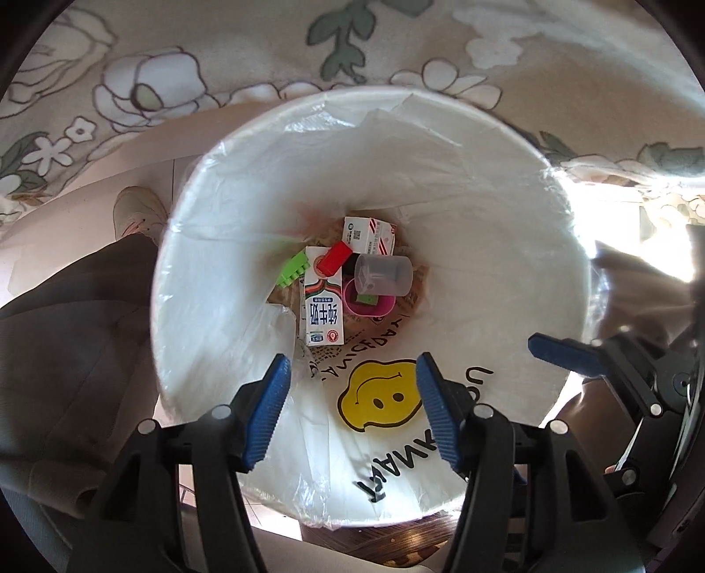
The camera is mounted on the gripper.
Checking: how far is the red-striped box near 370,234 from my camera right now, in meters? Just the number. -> 0.312
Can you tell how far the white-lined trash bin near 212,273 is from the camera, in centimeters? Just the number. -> 11.2
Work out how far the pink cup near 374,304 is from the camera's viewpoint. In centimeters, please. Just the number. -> 34.6
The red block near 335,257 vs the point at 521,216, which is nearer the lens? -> point at 521,216
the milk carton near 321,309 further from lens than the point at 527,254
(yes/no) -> Yes
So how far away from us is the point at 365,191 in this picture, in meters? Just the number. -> 0.219
